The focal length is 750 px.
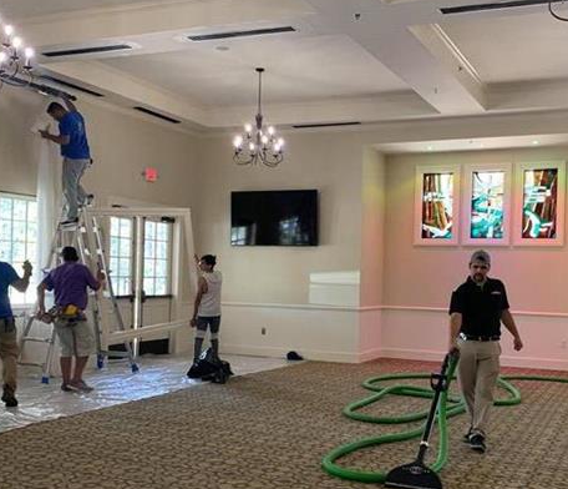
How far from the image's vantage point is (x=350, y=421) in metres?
6.76

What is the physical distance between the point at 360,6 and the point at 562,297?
6556 millimetres

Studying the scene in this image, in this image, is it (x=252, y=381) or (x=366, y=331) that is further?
(x=366, y=331)

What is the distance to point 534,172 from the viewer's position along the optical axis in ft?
37.6

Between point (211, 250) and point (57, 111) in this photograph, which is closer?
point (57, 111)

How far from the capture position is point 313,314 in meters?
11.7

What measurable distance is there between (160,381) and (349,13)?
4735mm

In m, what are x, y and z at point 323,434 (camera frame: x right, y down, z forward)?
(0.33, 1.59, 6.18)

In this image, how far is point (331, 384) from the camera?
895 cm

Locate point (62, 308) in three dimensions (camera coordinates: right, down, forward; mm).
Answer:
(-2297, 667, 7722)

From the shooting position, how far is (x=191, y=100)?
11.4 metres

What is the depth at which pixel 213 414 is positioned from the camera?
6.92 meters

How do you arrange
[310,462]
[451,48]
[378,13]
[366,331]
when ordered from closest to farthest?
[310,462], [378,13], [451,48], [366,331]

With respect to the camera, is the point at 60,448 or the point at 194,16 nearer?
the point at 60,448

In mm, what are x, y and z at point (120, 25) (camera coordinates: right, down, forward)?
(-1600, -2131, 7389)

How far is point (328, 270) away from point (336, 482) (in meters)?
6.95

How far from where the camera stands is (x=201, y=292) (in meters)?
8.98

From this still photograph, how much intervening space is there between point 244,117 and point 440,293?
416 centimetres

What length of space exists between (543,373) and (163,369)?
5.39 meters

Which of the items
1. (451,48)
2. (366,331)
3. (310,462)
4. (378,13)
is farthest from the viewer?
(366,331)

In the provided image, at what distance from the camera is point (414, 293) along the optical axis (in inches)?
477

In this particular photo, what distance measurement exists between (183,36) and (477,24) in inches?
115

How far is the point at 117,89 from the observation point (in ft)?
31.9
